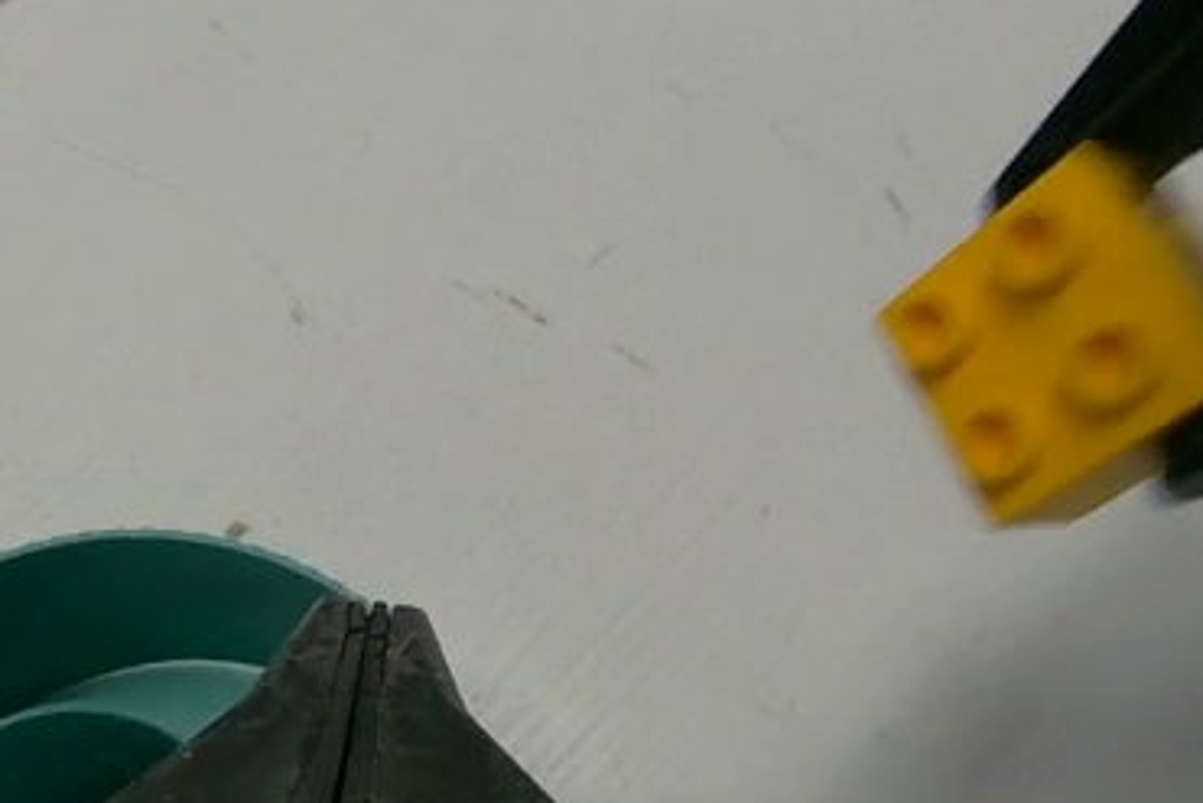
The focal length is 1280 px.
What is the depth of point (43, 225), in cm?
41.1
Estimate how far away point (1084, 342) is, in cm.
13.9
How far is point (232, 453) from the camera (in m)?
0.37
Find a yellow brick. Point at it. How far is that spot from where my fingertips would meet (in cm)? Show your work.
Where the fingertips would meet: at (372, 633), depth ≈ 14.9 cm
Yellow brick: at (1074, 329), depth ≈ 14.2 cm
Forward = object depth - fingertip depth = 14.2 - 14.9 = -0.7 cm
Right of the fingertips ≈ 7.9 cm
Down from the fingertips ≈ -3.5 cm
Distance = √(forward² + right² + down²) = √((-0.7)² + 7.9² + (-3.5)²) = 8.7 cm
